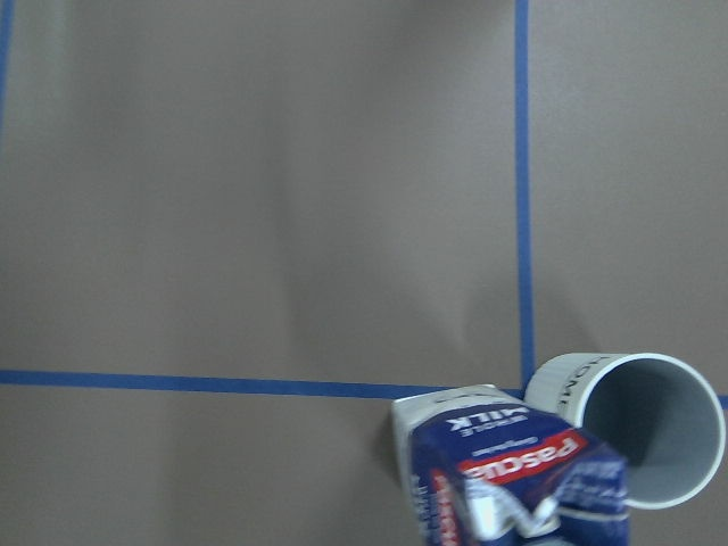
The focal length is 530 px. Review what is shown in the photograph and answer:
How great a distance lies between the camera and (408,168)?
40.8cm

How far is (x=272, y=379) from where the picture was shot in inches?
14.93

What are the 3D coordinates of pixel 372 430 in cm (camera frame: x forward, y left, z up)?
(37.1, -0.6, -10.8)

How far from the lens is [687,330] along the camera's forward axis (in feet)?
1.28

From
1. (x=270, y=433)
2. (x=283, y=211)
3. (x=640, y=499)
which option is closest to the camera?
(x=640, y=499)

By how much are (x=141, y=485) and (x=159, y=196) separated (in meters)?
0.20

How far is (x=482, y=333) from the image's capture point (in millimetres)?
385

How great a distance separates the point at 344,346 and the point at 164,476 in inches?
6.01

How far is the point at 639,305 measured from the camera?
395 mm

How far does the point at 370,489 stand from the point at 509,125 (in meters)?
0.29

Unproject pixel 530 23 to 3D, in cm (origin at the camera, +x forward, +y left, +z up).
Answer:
(42.2, -13.3, 20.2)

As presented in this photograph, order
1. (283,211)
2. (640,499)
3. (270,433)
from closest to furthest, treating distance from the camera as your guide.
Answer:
(640,499) < (270,433) < (283,211)

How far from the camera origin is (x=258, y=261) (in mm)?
390

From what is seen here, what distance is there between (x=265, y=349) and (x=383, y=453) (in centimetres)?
11.1

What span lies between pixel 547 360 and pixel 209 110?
0.31 m

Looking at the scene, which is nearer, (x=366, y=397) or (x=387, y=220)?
(x=366, y=397)

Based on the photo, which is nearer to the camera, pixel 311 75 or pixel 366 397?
pixel 366 397

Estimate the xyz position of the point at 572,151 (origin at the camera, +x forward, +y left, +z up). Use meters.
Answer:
(0.411, -0.162, 0.097)

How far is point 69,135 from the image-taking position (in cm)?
39.5

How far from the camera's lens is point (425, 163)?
16.06 inches

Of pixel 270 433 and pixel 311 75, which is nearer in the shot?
pixel 270 433

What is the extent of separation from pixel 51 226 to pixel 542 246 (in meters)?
0.36

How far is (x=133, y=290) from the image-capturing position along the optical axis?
1.256ft
